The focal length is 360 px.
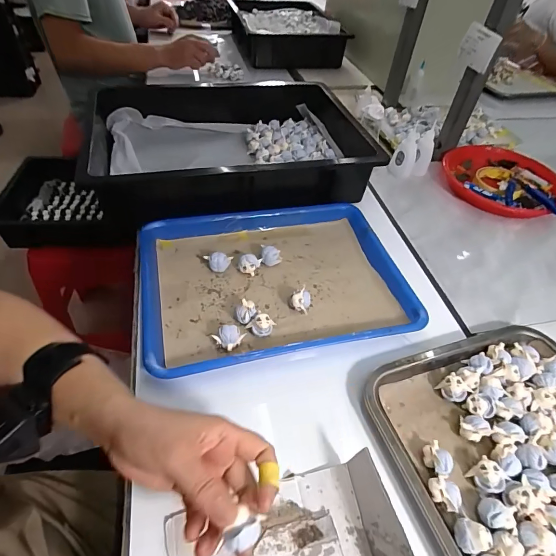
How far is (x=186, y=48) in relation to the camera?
119.8 cm

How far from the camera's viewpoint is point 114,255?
103.6 centimetres

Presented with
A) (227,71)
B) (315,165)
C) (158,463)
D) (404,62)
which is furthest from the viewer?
(227,71)

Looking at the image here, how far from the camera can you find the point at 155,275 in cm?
47.4

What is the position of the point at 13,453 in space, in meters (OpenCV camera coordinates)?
(-0.193, 0.128, 0.256)

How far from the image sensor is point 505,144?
79.9cm

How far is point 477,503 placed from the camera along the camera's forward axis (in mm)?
313

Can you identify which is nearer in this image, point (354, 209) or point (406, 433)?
point (406, 433)

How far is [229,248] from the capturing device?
20.79 inches

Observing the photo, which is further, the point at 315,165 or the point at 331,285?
the point at 315,165

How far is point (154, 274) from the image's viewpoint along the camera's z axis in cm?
47.6

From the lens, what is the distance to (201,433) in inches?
9.82

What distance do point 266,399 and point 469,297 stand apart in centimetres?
31.0

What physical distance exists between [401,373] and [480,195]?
1.311 ft

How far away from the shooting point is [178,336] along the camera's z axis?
1.365 feet

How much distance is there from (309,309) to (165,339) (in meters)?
0.177

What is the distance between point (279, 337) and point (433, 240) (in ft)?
1.003

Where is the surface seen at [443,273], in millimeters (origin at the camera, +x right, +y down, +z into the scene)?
(236, -6, 517)

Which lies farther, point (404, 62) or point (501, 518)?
point (404, 62)

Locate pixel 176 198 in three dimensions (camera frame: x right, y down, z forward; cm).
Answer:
(-17.9, -13.8, 62.7)

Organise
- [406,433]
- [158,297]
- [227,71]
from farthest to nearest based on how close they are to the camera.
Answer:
[227,71] > [158,297] > [406,433]

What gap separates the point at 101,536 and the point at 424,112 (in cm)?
100.0

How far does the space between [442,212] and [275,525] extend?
540 millimetres
